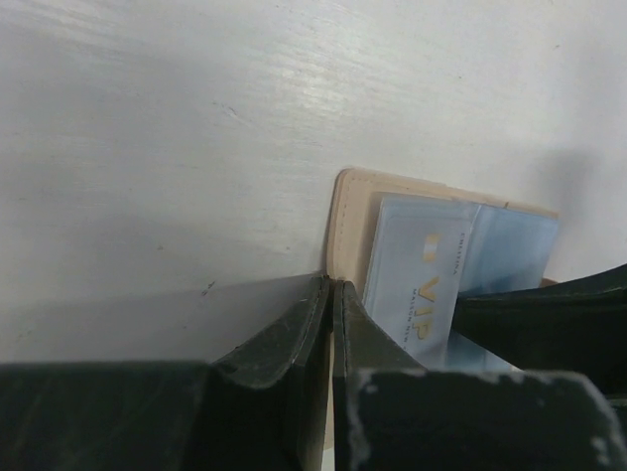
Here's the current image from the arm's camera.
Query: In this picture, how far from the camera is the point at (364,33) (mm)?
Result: 135
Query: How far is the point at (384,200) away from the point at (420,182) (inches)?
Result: 0.9
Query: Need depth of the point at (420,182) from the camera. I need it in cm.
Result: 16.7
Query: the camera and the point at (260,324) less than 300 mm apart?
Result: Yes
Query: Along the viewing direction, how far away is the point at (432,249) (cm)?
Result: 17.4
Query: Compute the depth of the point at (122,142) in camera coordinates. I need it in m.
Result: 0.105
